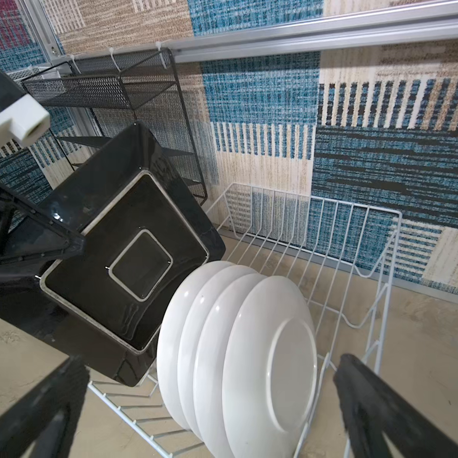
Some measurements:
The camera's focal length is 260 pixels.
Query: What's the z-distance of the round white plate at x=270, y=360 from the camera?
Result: I'd say 26.1 cm.
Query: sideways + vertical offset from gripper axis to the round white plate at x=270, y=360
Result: In gripper coordinates, pointing the fingers straight at the round white plate at x=270, y=360 calls for a shift of 6.2 cm right and 14.3 cm down.
